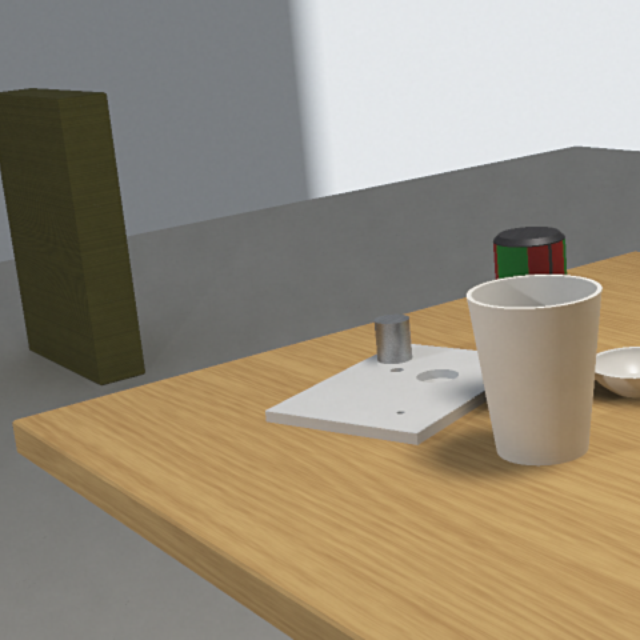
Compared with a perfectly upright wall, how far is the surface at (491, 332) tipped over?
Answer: 7°
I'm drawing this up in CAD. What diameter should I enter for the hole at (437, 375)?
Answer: 35 mm
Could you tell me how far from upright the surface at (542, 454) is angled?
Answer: 7°
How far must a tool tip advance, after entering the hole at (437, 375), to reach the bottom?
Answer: 8 mm
